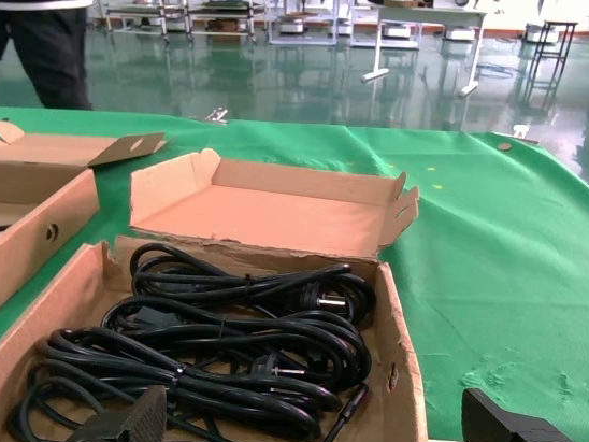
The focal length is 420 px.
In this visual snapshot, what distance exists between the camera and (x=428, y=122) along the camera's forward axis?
8.682ft

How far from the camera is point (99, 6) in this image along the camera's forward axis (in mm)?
4538

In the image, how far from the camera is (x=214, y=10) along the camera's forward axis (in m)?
4.256

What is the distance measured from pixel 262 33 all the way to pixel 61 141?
13.753ft

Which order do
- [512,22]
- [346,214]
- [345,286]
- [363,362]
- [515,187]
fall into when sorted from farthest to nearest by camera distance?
[512,22]
[515,187]
[346,214]
[345,286]
[363,362]

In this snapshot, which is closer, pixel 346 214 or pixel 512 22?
pixel 346 214

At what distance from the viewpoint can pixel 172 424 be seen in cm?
26.1

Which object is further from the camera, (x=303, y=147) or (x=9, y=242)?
(x=303, y=147)

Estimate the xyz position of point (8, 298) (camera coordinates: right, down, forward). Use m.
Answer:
(-0.244, 0.066, 0.359)

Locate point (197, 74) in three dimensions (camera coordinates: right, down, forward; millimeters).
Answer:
(-799, -1203, 3480)

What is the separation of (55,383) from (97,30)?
541.7 centimetres

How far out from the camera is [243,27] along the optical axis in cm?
433.7

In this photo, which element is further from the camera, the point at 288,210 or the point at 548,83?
the point at 548,83

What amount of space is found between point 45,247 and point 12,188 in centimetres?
13.7

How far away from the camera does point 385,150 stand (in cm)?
64.0

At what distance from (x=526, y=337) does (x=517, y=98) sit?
3.213m

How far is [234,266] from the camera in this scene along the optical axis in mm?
361

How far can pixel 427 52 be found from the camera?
407.6 cm

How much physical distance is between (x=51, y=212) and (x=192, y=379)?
244 millimetres

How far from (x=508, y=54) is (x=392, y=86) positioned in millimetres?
1618

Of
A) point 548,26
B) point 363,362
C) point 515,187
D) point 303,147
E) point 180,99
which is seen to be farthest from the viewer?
point 548,26

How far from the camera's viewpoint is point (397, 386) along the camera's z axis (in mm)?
258

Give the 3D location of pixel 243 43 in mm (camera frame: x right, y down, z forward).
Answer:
(-528, -1841, 4381)
